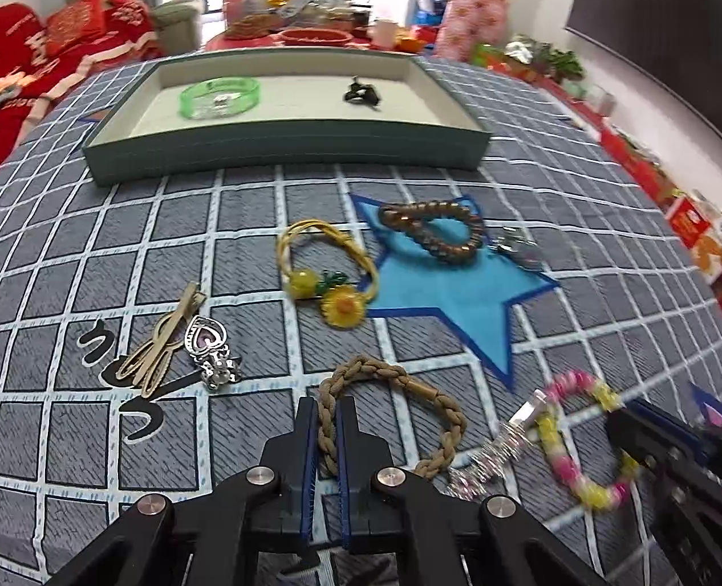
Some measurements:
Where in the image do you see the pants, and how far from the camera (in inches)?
Not in frame

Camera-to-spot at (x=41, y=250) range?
Roughly 6.0 inches

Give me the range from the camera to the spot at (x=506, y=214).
Roughly 8.9 inches

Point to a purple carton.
Not in view

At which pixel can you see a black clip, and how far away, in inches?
(x=361, y=93), 11.6 inches

